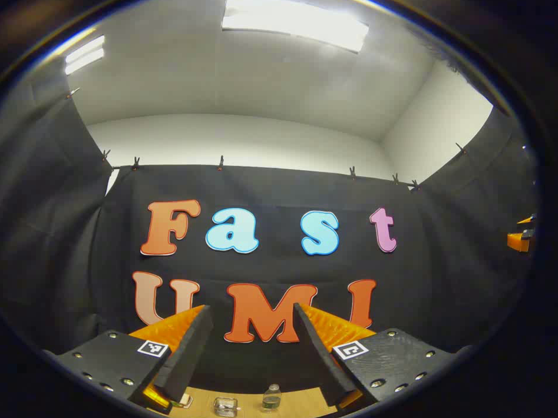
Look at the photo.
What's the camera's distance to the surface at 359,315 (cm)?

~50.0 cm

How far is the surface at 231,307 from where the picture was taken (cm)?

~42.9 cm

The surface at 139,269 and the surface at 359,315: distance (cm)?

~72.8 cm

